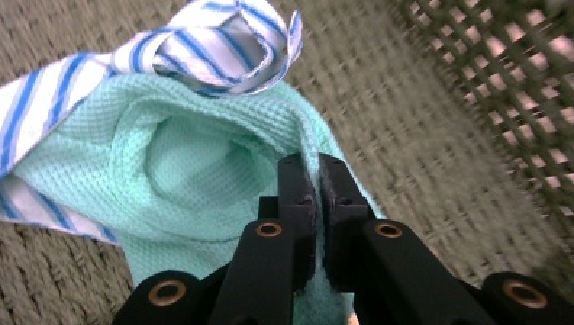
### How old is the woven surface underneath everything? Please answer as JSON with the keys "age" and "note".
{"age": null, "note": "The photo can't show how old the surface is."}

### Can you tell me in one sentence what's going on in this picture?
A black two-fingered gripper is pinching a mint-green textured cloth, with a blue-and-white striped fabric beside it on a brownish woven surface.

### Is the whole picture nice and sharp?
No, it's somewhat soft and blurry.

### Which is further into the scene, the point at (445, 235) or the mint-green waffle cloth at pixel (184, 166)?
The farther one is the point at (445, 235).

